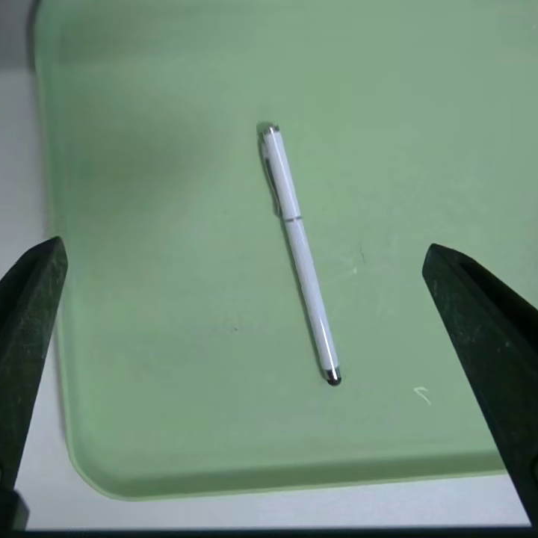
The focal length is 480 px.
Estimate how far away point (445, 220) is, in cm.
25.4
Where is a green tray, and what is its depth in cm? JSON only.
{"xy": [465, 113], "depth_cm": 24.8}
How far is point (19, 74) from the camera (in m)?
0.236
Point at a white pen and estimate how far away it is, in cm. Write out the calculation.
Position in the image: (273, 146)
Edges: (266, 124), (332, 385)
Size in the image = sqrt((332 - 266)**2 + (385 - 124)**2) = 269 px
Physical size ~ 13.9 cm
Depth = focal length * physical size / size in the image = 480 * 13.9 / 269 = 24.8 cm
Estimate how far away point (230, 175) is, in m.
0.246
